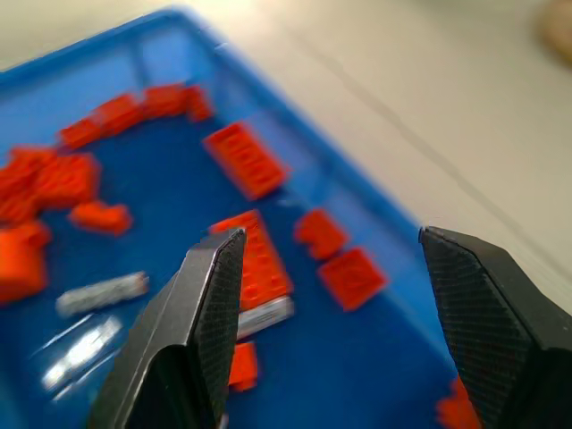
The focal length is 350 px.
[request] How wide is the silver battery located at (104, 294) from the gripper's point of view, in cm? Just the number.
[reply] 1.4
[request] Need the silver battery located at (104, 294)'s length. (Unit: cm) Just the number.
[reply] 5.3
